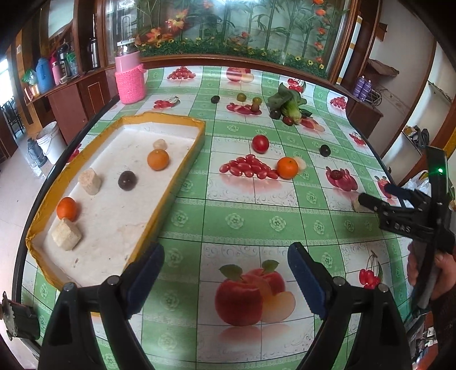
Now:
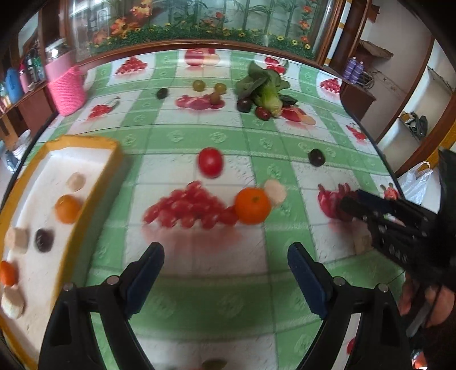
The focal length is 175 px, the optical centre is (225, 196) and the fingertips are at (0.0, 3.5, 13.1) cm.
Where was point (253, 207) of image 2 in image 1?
[289, 166]
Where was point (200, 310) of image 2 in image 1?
[260, 224]
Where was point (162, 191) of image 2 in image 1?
[230, 157]
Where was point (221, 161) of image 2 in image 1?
[268, 143]
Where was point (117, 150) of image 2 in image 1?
[203, 128]
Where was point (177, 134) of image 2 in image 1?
[233, 127]
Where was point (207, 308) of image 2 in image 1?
[264, 223]
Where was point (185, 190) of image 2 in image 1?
[245, 158]
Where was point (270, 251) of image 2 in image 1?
[298, 196]
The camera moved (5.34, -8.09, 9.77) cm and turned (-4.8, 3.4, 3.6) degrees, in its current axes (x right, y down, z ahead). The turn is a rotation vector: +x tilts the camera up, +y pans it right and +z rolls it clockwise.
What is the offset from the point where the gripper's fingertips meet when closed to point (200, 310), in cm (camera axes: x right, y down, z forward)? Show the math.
Match in image 1: (260, 224)
Lens distortion: too large to triangulate
Depth ≈ 12.3 cm
Right of the camera ≈ -2.0 cm
Down from the camera ≈ 9.5 cm
Offset = (right, down, depth) - fingertips = (-2.0, 9.5, 12.3) - (0.0, 3.5, 13.1) = (-2.0, 6.0, -0.8) cm
Between the fingers? no
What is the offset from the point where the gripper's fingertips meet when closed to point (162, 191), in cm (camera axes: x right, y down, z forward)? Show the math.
Match in image 1: (230, 157)
Lens distortion: small
With the camera's turn undone = (230, 157) rotated by (4.8, -3.4, -3.6) degrees = (217, 141)
Parallax in x = 217 - 162 = 55 px
Pixels from centre = 217 - 225 = -8 px
Depth = (focal length * move right - pixels from centre * move ahead) / parallax = (175 * 5.34 - (-8) * 9.77) / 55 = (934.5 - (-78.16)) / 55 = 1012.66 / 55 = 18.4 cm
Right of the camera ≈ -6.9 cm
Down from the camera ≈ -0.5 cm
Offset = (right, down, depth) - fingertips = (-6.9, -0.5, 18.4) - (0.0, 3.5, 13.1) = (-6.9, -4.0, 5.3) cm
Between the fingers? no
